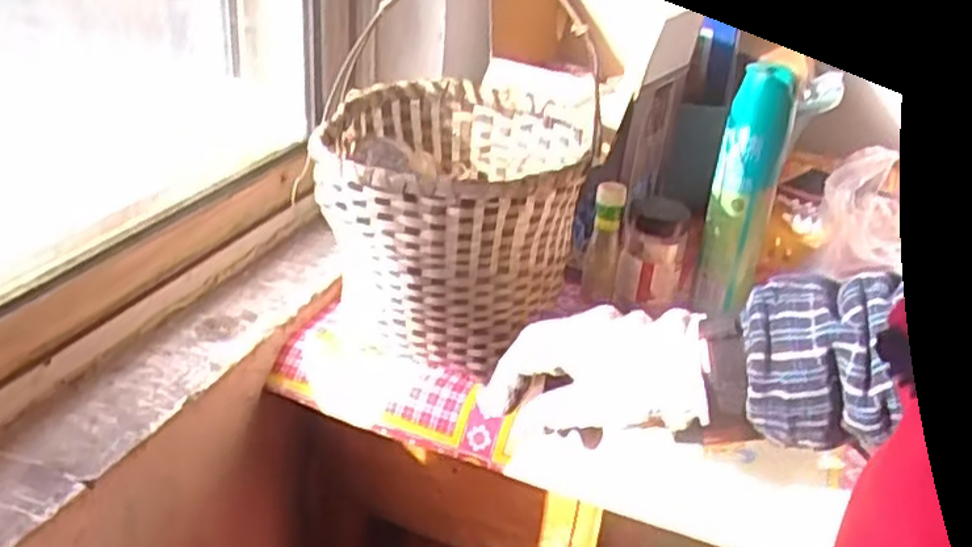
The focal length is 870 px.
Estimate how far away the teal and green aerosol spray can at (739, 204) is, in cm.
91.0
